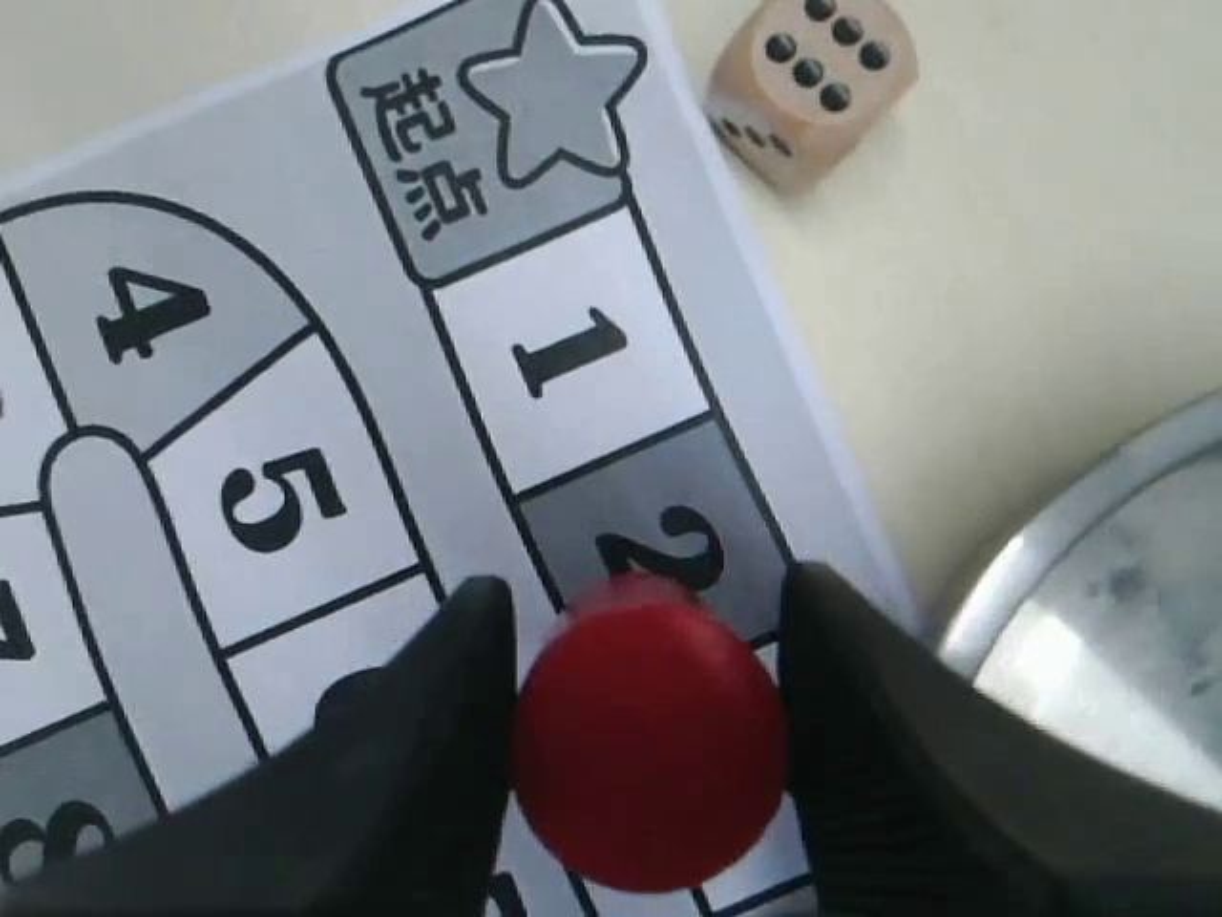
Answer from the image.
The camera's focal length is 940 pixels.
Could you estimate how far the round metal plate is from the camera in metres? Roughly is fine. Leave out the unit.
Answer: 0.19
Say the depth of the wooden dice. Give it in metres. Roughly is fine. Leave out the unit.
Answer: 0.16
